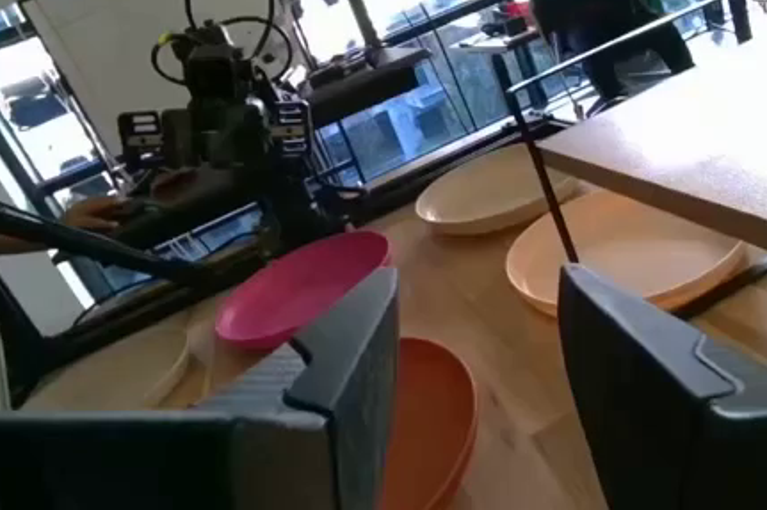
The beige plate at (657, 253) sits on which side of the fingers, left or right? right
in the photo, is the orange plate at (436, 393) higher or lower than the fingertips lower
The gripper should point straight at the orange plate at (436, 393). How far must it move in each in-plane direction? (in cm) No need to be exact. left by 0 and down by 20
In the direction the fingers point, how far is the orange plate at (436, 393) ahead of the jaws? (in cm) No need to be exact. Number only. 21
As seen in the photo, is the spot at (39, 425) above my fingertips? no
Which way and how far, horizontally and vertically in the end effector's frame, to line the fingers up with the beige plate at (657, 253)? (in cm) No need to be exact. right by 17 and down by 15
